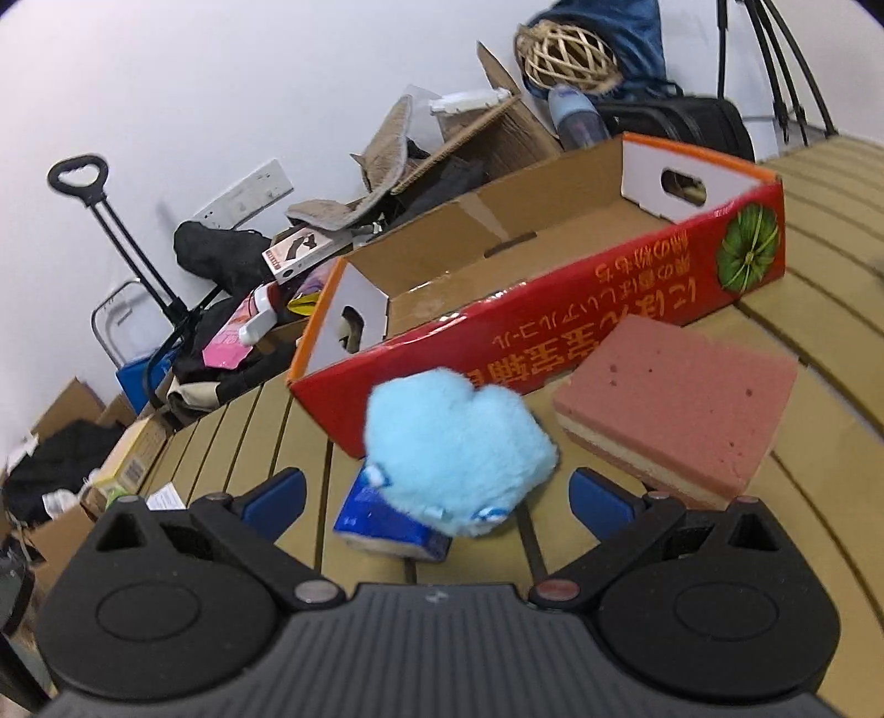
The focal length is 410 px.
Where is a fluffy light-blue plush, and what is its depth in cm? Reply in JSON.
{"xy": [459, 442], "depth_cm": 16.5}
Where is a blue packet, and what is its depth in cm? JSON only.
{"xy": [382, 531], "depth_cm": 18.1}
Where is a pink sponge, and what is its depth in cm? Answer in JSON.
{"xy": [680, 404], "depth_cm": 15.0}
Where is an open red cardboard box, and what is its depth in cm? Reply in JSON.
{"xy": [553, 337], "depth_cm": 22.0}
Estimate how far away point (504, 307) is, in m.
0.206
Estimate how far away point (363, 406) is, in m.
0.239
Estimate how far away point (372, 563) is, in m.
0.200
